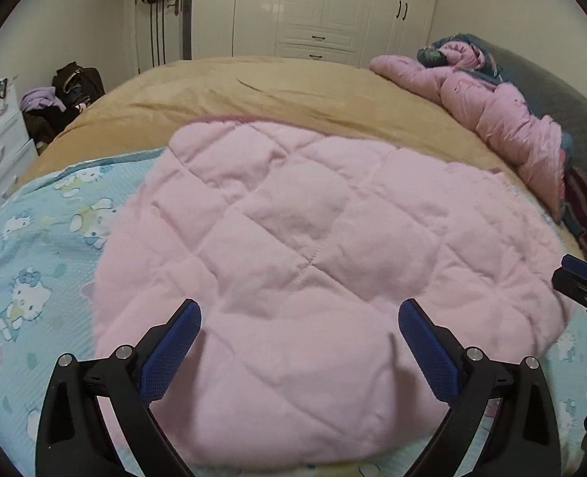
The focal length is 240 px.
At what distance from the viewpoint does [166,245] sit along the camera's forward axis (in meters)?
0.153

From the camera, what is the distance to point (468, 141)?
0.629 meters

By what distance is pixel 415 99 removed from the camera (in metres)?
0.897

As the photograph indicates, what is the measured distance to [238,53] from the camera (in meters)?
1.731

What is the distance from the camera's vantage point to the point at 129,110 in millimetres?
482

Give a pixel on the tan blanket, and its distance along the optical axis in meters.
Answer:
[259, 92], 0.594 meters

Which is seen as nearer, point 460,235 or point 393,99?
point 460,235

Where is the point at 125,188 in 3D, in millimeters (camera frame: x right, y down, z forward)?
(-243, -72, 282)

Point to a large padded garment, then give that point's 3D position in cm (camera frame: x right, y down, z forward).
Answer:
(298, 253), at (0.3, 0.9, 15.2)

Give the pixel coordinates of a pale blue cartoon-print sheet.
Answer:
(35, 269)

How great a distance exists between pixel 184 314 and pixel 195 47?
2499 millimetres

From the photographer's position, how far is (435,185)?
195 millimetres

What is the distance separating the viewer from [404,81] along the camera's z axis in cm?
99.6

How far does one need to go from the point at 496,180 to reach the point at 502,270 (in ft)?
0.696

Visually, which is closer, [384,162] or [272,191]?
[272,191]

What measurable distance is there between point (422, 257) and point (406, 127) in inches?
22.22

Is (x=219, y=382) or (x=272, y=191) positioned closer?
(x=219, y=382)

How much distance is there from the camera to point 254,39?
5.405ft

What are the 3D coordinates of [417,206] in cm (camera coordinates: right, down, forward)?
(9.7, -2.5, 17.0)

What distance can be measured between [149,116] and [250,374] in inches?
23.40
